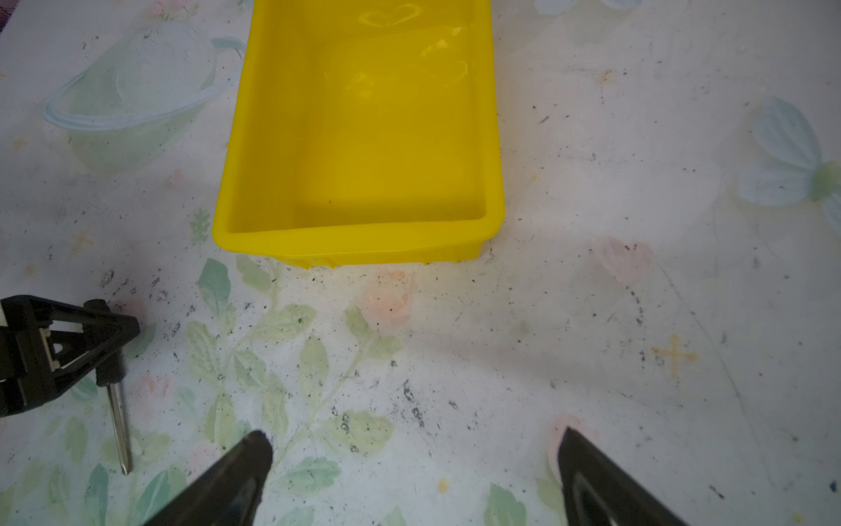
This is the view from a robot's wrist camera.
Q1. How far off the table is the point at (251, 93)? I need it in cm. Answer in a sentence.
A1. The point at (251, 93) is 7.3 cm above the table.

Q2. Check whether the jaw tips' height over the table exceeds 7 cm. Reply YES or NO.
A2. YES

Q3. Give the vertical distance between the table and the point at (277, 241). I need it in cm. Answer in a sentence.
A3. Measured up from the table, the point at (277, 241) is at 7.5 cm.

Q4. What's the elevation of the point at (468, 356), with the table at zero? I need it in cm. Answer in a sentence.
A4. The point at (468, 356) is 0.0 cm above the table.

